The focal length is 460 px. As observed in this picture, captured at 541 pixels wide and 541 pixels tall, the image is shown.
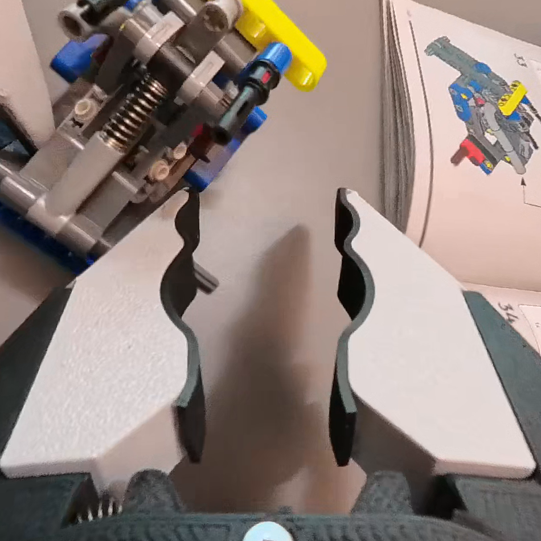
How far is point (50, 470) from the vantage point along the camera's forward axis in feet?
0.210

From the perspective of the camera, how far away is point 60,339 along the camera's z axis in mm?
81

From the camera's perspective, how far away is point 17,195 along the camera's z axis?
0.105m

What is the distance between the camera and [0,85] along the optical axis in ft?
0.328

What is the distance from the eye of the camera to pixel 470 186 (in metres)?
0.177

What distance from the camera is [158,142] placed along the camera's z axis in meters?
0.110

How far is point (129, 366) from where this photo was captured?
77mm

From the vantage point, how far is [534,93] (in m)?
0.212
